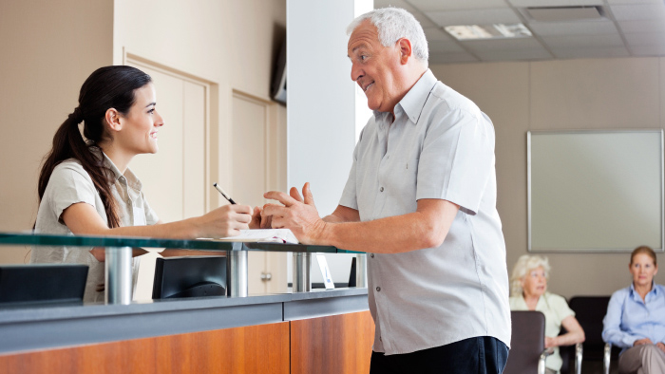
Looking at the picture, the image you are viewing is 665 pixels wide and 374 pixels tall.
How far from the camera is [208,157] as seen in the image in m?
5.16

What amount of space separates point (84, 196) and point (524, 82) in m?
6.57

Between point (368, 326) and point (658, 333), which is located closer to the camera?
point (368, 326)

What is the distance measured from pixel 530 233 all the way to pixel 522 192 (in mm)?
453

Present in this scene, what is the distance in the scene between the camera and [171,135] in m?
4.80

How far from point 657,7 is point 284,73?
3166mm

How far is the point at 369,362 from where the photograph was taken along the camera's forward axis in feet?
7.82

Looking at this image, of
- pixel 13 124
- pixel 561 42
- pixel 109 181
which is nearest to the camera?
pixel 109 181

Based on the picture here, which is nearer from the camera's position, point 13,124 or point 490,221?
point 490,221

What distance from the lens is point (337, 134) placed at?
3.56 metres

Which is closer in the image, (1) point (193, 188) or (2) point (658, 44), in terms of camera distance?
(1) point (193, 188)

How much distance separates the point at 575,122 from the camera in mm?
7617

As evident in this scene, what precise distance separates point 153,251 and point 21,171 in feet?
9.33

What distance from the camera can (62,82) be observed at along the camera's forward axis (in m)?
4.11

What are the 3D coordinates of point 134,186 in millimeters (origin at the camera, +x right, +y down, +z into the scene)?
(-649, -2, 2305)

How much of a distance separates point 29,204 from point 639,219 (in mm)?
6009

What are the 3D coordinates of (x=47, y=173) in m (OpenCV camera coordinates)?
(-0.85, -0.04, 2.09)

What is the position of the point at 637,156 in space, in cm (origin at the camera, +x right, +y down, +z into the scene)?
(322, -33, 742)

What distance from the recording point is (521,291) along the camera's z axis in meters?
6.01

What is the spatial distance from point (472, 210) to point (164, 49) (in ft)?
11.1

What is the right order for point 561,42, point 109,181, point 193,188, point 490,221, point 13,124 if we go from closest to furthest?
1. point 490,221
2. point 109,181
3. point 13,124
4. point 193,188
5. point 561,42

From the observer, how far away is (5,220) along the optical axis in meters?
3.88

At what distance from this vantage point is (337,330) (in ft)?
6.95
